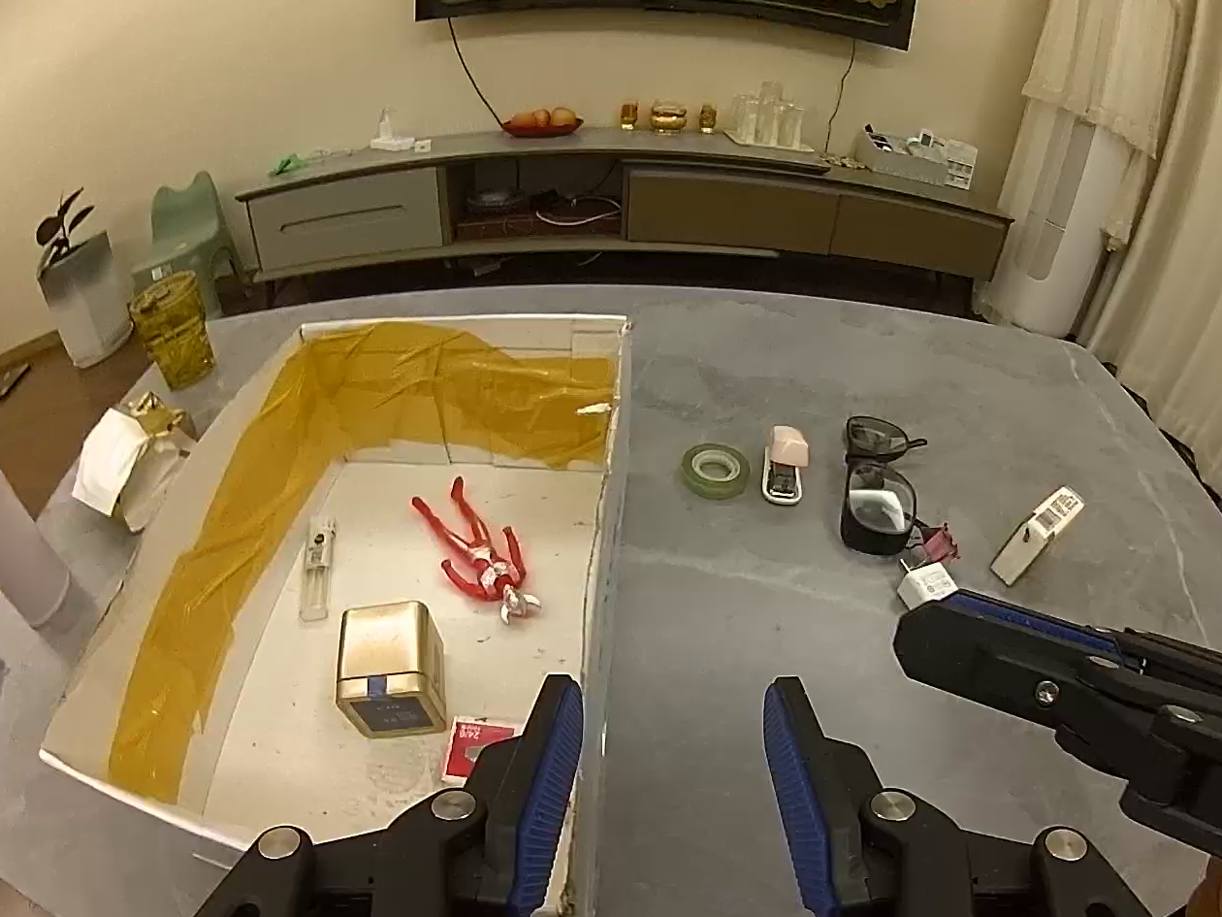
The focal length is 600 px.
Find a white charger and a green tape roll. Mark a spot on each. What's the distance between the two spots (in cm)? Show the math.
White charger: pixel (926, 584), depth ≈ 34.4 cm
Green tape roll: pixel (716, 471), depth ≈ 42.4 cm
Offset in the image plane ≈ 14.7 cm
Depth offset = 42.4 − 34.4 = 8.0 cm
Straight-line distance = √(offset in the image plane² + depth offset²) = √(14.7² + 8.0²) = 16.7 cm
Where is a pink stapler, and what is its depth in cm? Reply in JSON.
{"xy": [786, 463], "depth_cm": 39.0}
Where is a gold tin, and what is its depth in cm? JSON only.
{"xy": [388, 667], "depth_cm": 25.0}
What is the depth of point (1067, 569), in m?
0.392
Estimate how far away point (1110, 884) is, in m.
0.053
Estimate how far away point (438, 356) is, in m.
0.343
